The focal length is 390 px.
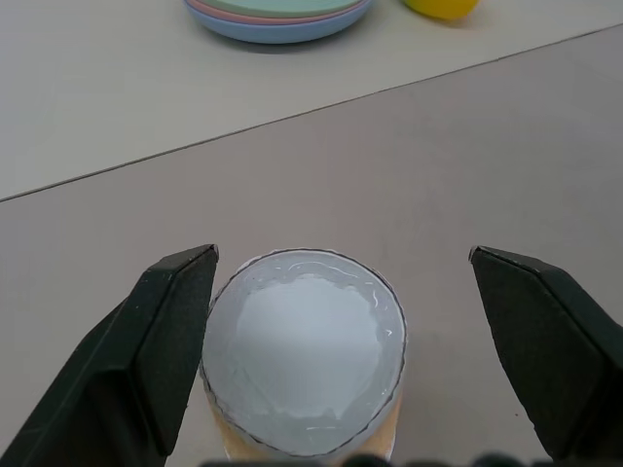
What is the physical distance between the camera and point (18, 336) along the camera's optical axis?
0.180 m

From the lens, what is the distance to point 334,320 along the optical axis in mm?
101

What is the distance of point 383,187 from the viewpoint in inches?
9.52

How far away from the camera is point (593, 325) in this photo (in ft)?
0.210

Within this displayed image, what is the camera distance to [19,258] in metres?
0.210

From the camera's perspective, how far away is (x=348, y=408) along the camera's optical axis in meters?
0.088

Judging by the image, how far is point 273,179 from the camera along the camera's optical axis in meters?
0.247

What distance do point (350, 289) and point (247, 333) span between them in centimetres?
3.0

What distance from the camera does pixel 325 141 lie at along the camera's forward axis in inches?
10.63

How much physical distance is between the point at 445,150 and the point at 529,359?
0.210 meters

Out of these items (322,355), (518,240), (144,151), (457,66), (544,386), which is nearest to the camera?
(544,386)

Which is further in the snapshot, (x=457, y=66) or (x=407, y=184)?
(x=457, y=66)

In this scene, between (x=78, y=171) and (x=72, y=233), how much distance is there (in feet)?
0.182

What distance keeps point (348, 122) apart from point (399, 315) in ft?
0.684

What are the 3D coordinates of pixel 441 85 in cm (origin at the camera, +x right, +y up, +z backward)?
(10.7, 12.3, -31.4)

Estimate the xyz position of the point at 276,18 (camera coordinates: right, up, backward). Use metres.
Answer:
(-0.028, 0.180, -0.317)

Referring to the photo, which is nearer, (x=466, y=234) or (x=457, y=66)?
(x=466, y=234)

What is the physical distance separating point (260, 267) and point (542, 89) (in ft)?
1.019

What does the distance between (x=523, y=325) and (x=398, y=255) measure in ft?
0.425

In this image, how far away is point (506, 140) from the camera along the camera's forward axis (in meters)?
0.269

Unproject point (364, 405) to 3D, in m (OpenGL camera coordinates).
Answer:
(0.012, -0.039, -0.088)

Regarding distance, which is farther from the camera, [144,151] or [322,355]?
[144,151]

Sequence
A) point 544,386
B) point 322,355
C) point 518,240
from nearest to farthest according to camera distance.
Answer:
point 544,386 → point 322,355 → point 518,240
